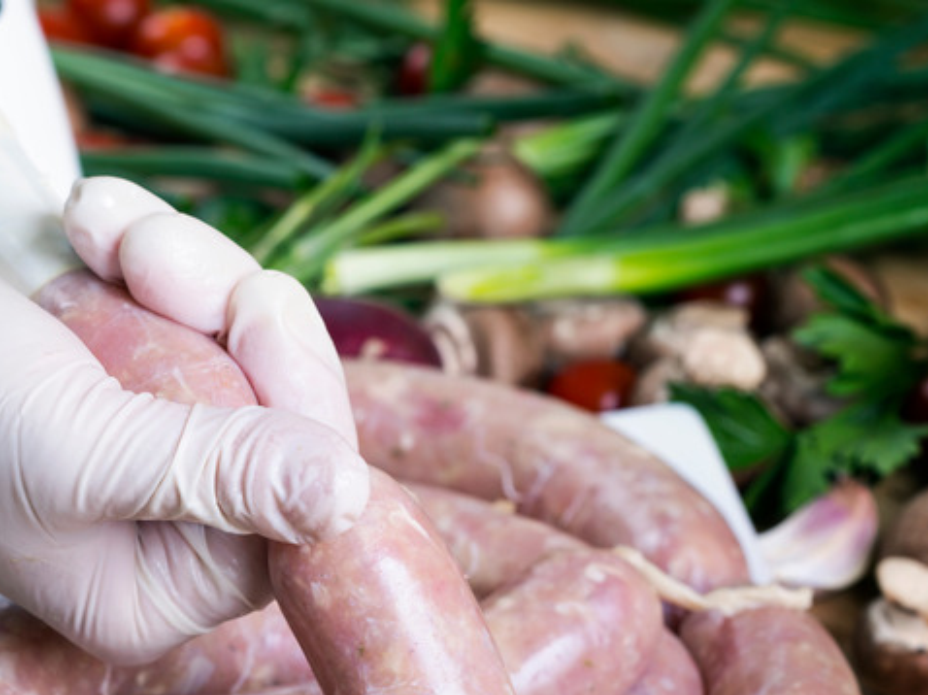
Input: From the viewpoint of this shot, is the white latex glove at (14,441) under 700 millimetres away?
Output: Yes
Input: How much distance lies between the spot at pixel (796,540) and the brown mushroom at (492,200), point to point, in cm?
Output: 19.9 centimetres
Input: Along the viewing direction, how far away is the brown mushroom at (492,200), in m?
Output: 0.802 metres
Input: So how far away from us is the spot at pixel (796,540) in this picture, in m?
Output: 0.664 metres
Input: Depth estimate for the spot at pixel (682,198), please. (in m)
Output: 0.819 metres
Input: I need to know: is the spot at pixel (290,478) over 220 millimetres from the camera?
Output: Yes
